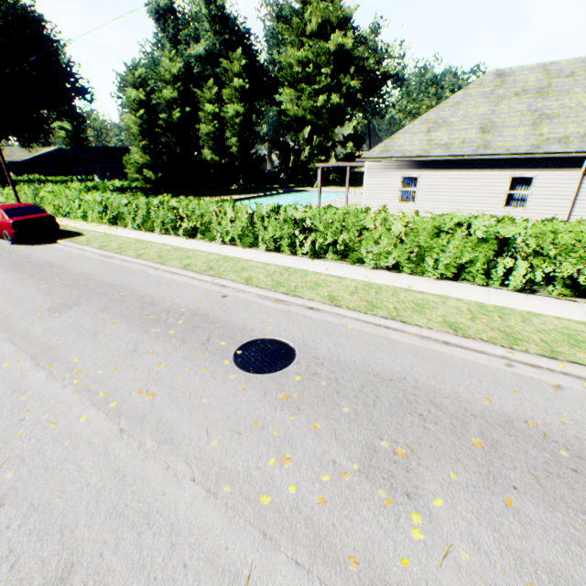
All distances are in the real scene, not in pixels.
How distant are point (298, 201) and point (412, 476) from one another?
39923mm

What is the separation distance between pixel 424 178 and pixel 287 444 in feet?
53.3

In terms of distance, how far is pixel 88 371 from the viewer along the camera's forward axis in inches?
196

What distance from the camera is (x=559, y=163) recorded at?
42.1 ft

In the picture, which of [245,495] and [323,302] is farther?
[323,302]

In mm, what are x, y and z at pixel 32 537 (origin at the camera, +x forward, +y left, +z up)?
(2736, 2433, -2287)

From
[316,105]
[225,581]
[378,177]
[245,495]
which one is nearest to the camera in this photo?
[225,581]

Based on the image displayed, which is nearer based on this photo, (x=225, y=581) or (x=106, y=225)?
(x=225, y=581)

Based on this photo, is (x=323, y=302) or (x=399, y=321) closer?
(x=399, y=321)

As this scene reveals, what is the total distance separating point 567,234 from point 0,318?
13193 millimetres

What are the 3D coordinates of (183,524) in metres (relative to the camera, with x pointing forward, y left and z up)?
(2.82, 1.05, -2.23)

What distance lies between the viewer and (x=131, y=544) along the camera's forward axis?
2.68 m

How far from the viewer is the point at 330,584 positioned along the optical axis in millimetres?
2396

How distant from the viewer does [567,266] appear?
6711 mm

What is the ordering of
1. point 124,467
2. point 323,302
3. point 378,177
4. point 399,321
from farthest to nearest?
point 378,177
point 323,302
point 399,321
point 124,467

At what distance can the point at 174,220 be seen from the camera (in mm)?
13688

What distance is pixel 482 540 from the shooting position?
266cm

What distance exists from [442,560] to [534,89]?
67.8 ft

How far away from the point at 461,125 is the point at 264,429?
59.4 ft

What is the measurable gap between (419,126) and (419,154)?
2324 mm

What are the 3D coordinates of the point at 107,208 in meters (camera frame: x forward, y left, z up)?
(17.56, 11.11, 5.08)

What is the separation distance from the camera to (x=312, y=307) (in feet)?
23.0

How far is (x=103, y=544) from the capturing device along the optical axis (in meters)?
2.68
